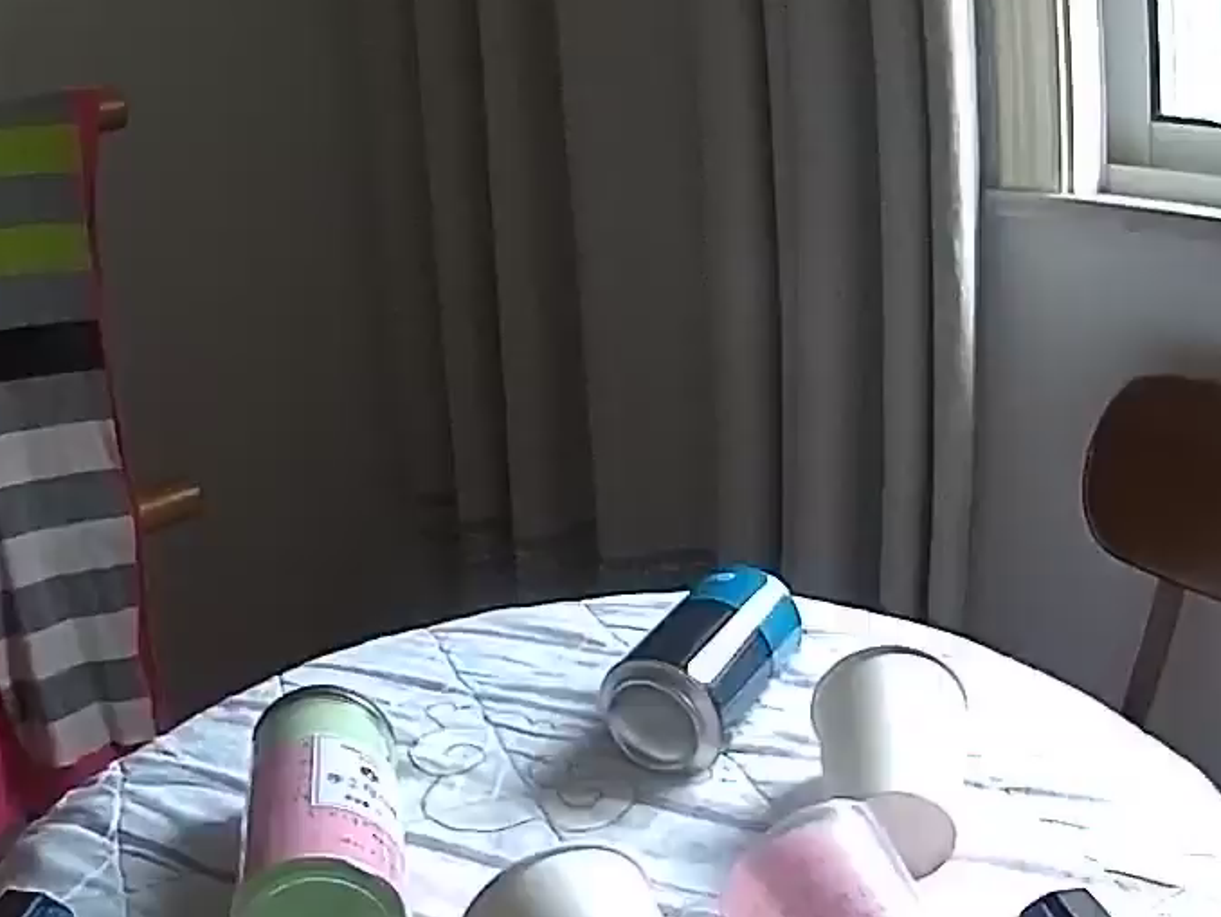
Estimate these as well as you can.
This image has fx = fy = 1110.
pixel of the blue can: (705, 665)
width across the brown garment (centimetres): Brown garment not visible.
